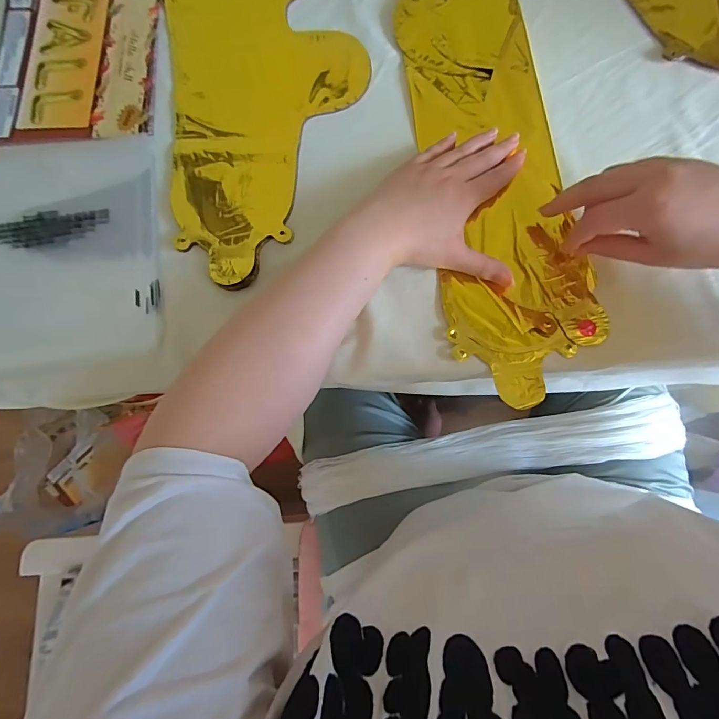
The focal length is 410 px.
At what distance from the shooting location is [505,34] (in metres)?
0.377

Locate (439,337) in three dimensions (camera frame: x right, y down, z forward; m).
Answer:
(0.069, -0.019, 0.346)

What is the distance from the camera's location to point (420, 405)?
1.034 metres

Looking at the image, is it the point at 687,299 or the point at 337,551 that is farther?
the point at 337,551

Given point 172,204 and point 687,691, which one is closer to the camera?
point 687,691

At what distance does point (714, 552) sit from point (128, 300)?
47.4 centimetres

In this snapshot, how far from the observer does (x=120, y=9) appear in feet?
1.370

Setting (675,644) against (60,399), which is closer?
(675,644)

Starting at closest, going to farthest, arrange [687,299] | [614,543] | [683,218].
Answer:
[683,218] < [614,543] < [687,299]

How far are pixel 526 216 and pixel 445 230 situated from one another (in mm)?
84

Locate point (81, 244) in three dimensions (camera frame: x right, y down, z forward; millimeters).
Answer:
(-250, -106, 385)

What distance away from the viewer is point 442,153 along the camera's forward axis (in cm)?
35.5

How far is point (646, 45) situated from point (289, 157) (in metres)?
0.362

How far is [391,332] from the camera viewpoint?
13.68 inches

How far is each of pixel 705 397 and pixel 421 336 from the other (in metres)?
0.830

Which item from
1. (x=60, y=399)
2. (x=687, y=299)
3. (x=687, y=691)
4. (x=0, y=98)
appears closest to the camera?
(x=687, y=691)

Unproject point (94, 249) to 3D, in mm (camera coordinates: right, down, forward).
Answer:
(-236, -101, 383)

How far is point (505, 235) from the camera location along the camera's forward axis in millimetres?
358

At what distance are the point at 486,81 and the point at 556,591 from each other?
1.391 ft

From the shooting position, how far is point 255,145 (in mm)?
389

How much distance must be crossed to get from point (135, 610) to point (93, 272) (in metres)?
0.284

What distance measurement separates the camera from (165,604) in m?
0.229

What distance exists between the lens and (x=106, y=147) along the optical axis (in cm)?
39.7
